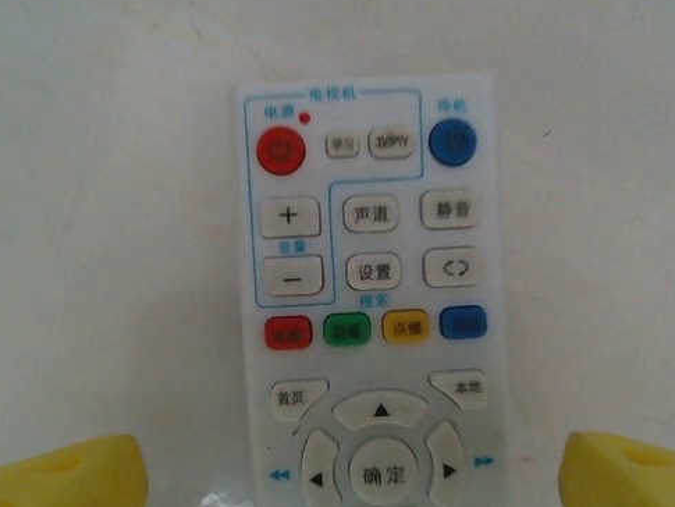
A straight line from the spot at pixel (380,25) to the remote control located at (370,343) would be 0.063 m long.
The camera sees the remote control located at (370,343) at a depth of 0.093 m.
Seen from the camera, the spot at pixel (203,355) lies further off than the spot at pixel (415,419) by about 0.021 m.
The depth at the spot at pixel (441,307) is 0.093 m.
The camera sees the spot at pixel (231,92) at a depth of 0.110 m.
The spot at pixel (380,25) lies at roughly 0.109 m from the camera.
The estimated depth of the spot at pixel (582,73) from the camera is 0.111 m.
